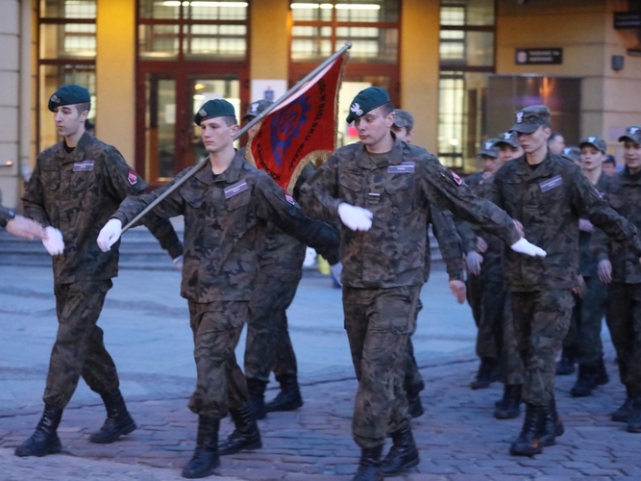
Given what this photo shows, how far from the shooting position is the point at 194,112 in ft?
62.8

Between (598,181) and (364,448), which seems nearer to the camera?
(364,448)

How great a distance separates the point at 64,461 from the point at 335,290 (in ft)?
27.3

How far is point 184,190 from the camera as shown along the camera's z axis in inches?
273

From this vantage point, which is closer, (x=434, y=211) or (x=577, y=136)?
(x=434, y=211)

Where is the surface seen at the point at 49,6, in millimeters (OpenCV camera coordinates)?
(-4322, -3732, 19082)

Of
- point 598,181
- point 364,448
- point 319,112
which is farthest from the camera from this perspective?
point 598,181

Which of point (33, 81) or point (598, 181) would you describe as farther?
point (33, 81)

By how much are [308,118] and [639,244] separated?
229cm

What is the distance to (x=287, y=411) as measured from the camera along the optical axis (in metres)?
8.57

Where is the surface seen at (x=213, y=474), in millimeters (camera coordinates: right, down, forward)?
(-608, 1335, 6826)

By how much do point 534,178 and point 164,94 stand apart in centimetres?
1237

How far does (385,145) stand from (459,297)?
38.5 inches

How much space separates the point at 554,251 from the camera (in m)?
7.64

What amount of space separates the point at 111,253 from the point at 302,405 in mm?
2095

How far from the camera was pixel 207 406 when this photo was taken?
265 inches

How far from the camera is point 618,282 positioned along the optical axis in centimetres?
862

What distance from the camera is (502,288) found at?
939 centimetres

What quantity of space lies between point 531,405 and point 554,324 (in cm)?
53

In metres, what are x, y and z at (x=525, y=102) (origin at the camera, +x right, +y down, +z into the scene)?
(3.17, -2.13, 18.54)

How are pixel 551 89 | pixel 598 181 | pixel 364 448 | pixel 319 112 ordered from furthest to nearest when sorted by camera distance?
pixel 551 89
pixel 598 181
pixel 319 112
pixel 364 448

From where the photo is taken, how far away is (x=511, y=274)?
775cm

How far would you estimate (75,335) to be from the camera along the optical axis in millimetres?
7129
